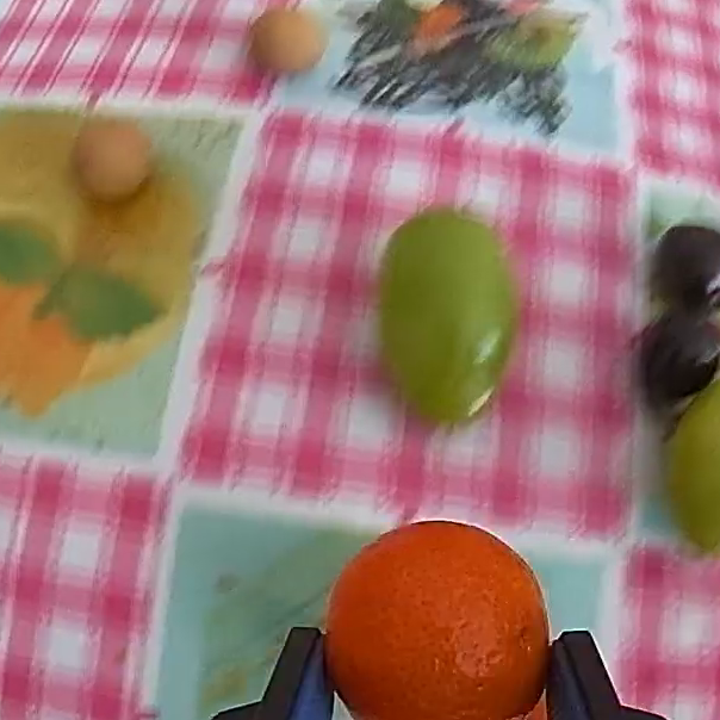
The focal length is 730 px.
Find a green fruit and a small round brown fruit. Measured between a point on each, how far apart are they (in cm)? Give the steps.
Green fruit: pixel (448, 297), depth: about 17.4 cm
Small round brown fruit: pixel (289, 38), depth: about 20.3 cm
Offset across the image: about 10.7 cm
Depth offset = 20.3 - 17.4 = 2.9 cm
Straight-line distance = sqrt(offset across the image^2 + depth offset^2) = sqrt(10.7^2 + 2.9^2) = 11.1 cm
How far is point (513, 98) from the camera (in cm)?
23.0
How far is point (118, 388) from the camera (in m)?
0.189
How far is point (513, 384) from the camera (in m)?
0.205
